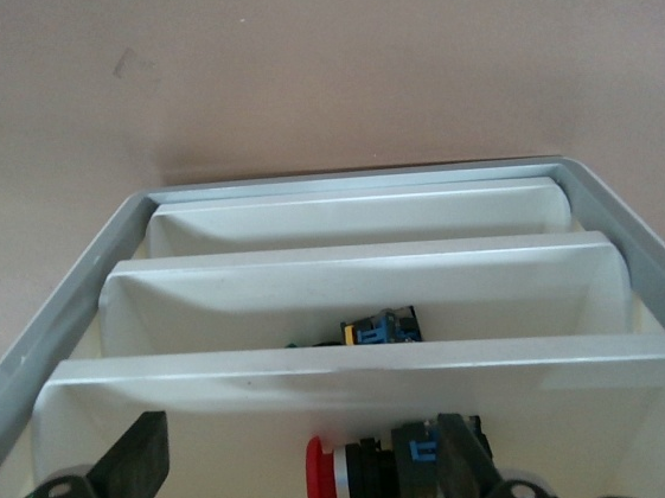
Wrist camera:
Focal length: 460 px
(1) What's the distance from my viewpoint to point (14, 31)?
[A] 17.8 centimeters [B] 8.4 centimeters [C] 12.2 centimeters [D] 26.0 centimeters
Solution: [D]
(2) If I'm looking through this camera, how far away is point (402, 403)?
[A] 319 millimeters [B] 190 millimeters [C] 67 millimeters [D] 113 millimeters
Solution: [B]
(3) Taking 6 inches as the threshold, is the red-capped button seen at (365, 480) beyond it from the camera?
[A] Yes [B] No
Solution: [A]
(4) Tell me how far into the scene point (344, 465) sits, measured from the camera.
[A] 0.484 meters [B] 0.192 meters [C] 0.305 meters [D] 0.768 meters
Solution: [B]
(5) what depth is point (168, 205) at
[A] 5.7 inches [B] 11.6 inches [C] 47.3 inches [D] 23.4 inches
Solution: [B]
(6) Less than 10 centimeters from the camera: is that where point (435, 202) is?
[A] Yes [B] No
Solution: [B]
